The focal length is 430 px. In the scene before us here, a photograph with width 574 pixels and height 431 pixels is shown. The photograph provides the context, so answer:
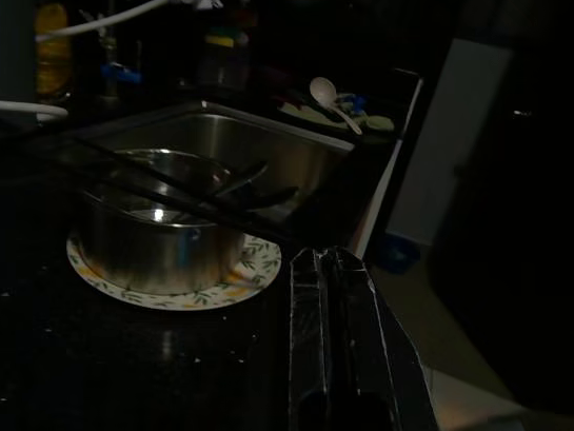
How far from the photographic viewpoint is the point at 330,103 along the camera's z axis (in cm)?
108.8

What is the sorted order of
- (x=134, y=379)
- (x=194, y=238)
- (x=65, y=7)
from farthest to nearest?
(x=65, y=7) → (x=194, y=238) → (x=134, y=379)

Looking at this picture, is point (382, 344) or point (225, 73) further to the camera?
point (225, 73)

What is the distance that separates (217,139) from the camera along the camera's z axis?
3.145 feet

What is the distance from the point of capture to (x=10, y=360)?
0.257 meters

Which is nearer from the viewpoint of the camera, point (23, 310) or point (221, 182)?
point (23, 310)

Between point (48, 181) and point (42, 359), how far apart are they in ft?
0.893

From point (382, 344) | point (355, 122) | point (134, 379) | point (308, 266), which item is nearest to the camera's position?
point (382, 344)

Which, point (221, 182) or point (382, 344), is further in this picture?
point (221, 182)

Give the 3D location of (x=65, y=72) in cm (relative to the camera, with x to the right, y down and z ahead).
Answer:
(-35.6, -23.1, 67.5)

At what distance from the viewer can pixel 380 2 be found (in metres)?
1.084

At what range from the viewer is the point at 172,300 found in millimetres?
332

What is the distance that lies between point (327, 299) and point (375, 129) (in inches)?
38.69

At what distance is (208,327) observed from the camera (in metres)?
0.323

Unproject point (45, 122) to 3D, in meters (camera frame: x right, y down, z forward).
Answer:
(-0.345, -0.133, 0.603)

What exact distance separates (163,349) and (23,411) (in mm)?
87

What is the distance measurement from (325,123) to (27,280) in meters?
0.775

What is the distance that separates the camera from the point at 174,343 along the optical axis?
11.85 inches

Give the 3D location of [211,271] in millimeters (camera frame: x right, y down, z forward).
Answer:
(-63, 46, 356)

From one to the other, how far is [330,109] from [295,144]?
185mm

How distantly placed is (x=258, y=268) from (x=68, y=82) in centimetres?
51.6

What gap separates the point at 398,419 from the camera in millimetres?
61

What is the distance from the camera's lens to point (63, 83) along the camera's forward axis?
0.681 metres
